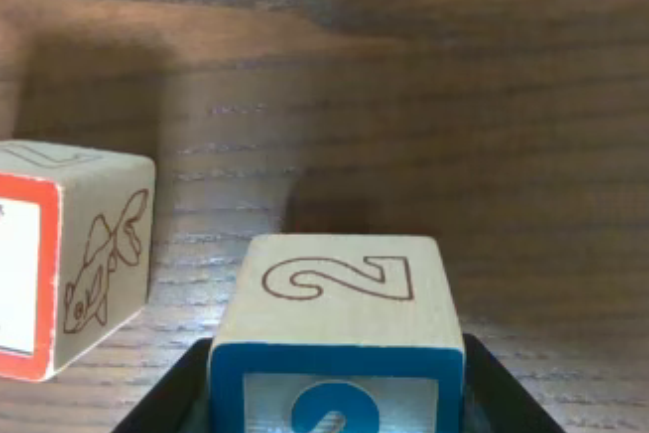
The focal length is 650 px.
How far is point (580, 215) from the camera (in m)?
0.10
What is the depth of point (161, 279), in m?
0.12
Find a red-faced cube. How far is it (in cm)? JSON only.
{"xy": [16, 215], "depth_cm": 8.9}
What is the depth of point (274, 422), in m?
0.07
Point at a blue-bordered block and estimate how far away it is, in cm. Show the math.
Pixel: (338, 344)
Edge pixels: (209, 372), (463, 372)
Size in pixels = 463 − 209 = 254 px
Real size ≈ 2.9 cm
Distance from the camera = focal length × real size / size in pixels = 650 × 2.9 / 254 = 7.4 cm
